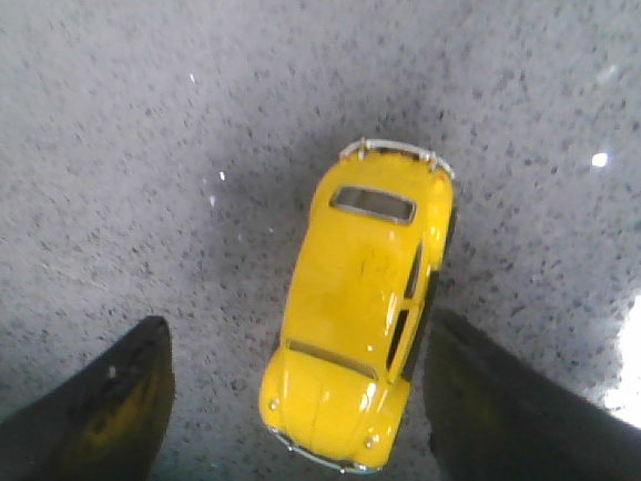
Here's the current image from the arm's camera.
- Figure out the distance from the fingertips to the yellow beetle located at (335, 387). (Unit: cm) Round it. Just the number.
= 6
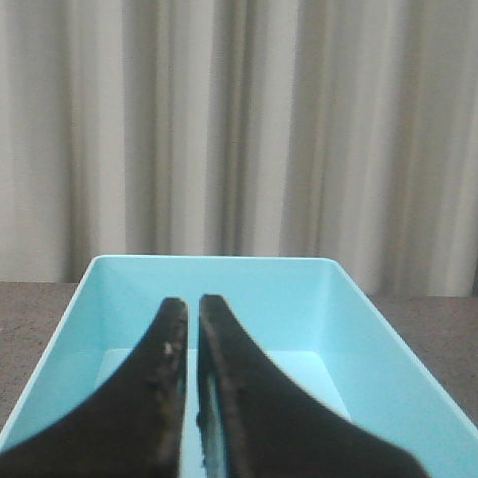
- Figure out the distance from the fingertips to the blue box located at (299, 305). (Unit: cm) Round it. Just the number.
= 40
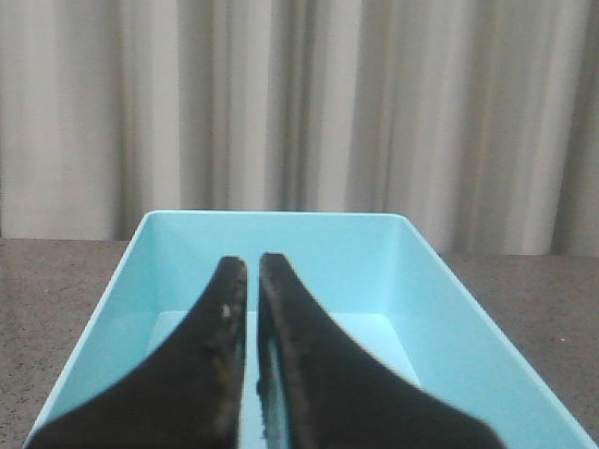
- Figure out the distance from the fingertips to the blue box located at (367, 265). (Unit: cm) Round it. Just the number.
= 41
